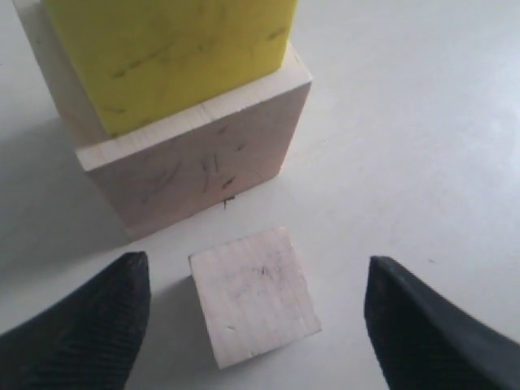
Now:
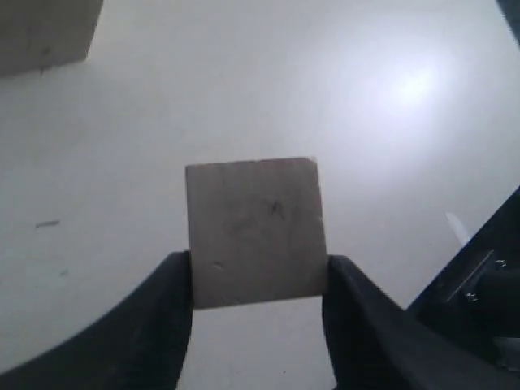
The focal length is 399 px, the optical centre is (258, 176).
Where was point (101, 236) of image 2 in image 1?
out of view
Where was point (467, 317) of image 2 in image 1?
out of view
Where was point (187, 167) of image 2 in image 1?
moved
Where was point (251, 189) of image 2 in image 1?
moved
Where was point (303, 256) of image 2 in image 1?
moved
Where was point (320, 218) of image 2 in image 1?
moved
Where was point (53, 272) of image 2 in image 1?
out of view
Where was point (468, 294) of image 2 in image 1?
out of view
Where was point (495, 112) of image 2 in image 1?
out of view
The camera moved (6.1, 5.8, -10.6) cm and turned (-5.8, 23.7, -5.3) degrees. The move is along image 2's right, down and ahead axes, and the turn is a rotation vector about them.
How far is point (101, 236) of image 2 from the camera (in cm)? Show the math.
In image 1: out of view, so can't triangulate
Depth: about 27.0 cm
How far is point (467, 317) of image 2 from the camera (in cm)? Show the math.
In image 1: out of view, so can't triangulate
Depth: about 38.0 cm
